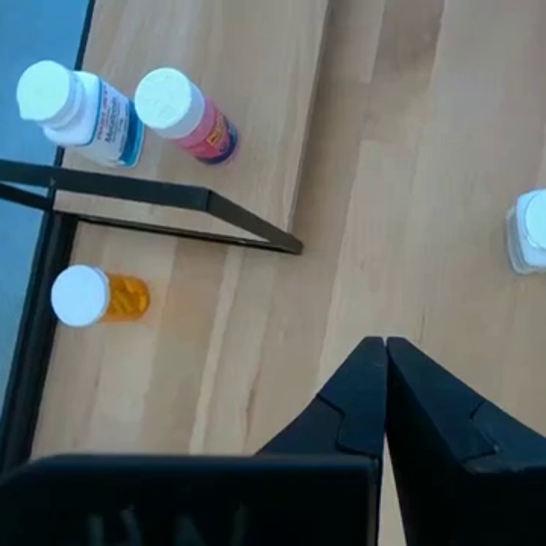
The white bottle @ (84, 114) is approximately 0.050 meters in width.
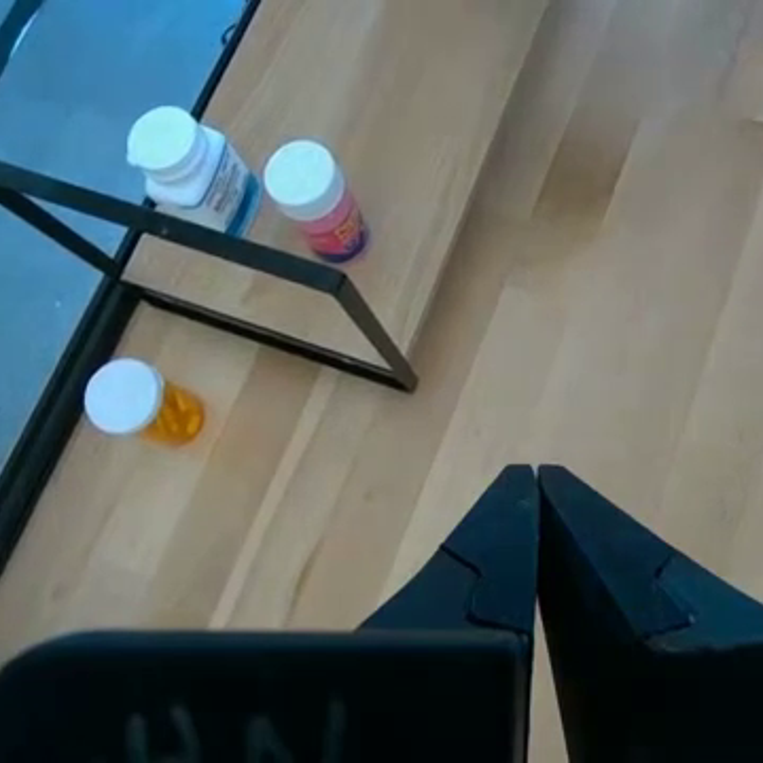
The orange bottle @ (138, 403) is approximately 0.038 meters in width.
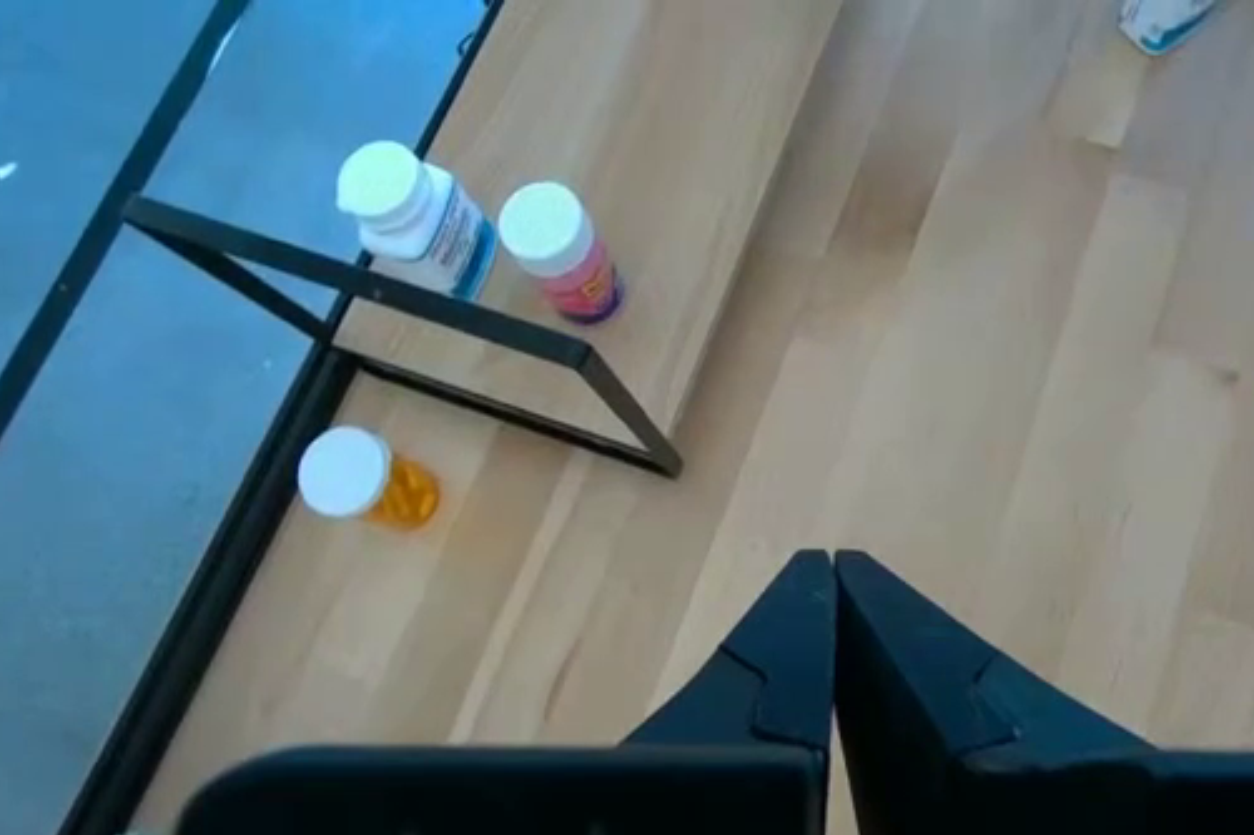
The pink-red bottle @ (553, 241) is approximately 0.034 meters in width.
